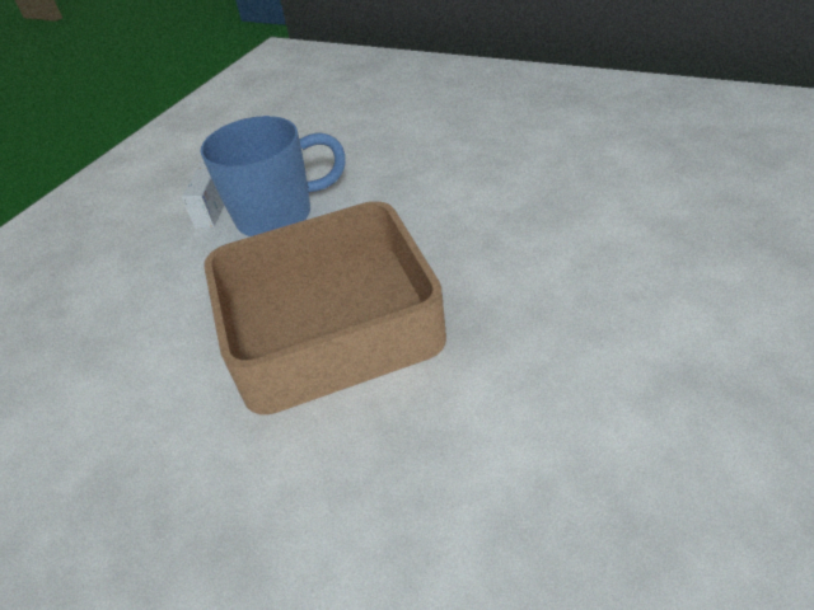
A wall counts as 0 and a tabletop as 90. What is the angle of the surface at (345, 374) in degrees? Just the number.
0
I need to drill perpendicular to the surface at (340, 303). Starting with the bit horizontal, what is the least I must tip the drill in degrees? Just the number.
90
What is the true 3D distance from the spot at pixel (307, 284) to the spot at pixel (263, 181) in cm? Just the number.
9
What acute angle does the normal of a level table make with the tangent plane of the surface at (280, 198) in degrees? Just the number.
5
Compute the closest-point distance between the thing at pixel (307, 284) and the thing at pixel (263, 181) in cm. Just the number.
5
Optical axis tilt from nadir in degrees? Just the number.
46
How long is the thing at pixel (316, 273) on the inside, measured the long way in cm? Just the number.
14
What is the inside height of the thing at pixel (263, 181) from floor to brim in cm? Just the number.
7
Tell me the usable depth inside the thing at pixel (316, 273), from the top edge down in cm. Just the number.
4
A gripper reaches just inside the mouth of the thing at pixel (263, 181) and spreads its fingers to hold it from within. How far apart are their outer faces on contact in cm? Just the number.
8
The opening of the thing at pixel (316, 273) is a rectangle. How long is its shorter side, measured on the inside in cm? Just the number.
12
